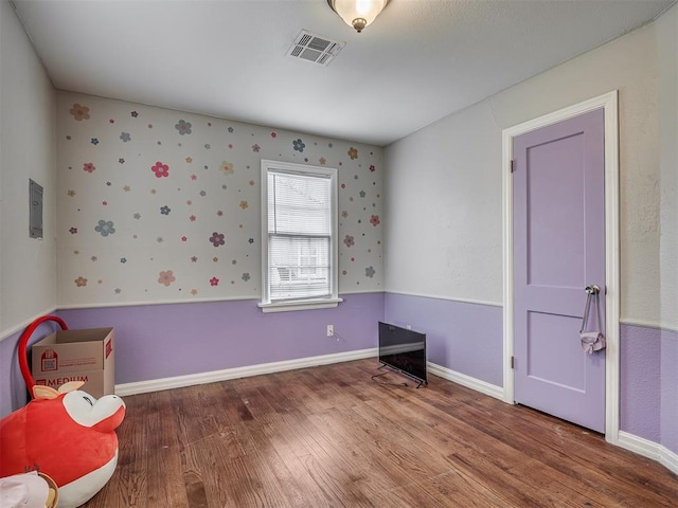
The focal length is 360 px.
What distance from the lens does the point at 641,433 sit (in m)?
2.15

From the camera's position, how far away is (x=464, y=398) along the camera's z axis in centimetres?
304

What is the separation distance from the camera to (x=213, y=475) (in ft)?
6.55

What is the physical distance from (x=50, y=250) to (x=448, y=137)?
3524 mm

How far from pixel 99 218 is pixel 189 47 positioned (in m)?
1.66

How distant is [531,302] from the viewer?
277cm

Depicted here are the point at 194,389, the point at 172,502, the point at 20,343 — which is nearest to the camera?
the point at 172,502

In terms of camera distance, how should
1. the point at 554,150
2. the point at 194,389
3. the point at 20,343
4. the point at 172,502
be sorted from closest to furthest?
1. the point at 172,502
2. the point at 20,343
3. the point at 554,150
4. the point at 194,389

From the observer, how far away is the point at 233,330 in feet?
11.8

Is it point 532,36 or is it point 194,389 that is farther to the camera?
point 194,389

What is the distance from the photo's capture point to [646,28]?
2.13 m

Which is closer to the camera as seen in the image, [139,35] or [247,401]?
[139,35]

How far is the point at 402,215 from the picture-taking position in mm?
4156

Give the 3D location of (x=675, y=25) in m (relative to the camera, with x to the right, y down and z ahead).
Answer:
(1.83, -1.24, 1.97)

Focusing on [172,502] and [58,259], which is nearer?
[172,502]

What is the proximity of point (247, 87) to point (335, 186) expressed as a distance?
152cm

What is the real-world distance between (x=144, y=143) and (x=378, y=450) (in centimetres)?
314

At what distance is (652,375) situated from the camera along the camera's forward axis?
6.97 feet

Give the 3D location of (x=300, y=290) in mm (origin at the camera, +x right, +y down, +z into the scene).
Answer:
(-422, 399, 3957)

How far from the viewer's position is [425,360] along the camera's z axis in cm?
329

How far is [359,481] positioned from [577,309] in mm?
1819

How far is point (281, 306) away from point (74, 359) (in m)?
1.82

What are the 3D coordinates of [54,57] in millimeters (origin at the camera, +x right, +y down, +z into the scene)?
(-1959, -1353, 2496)
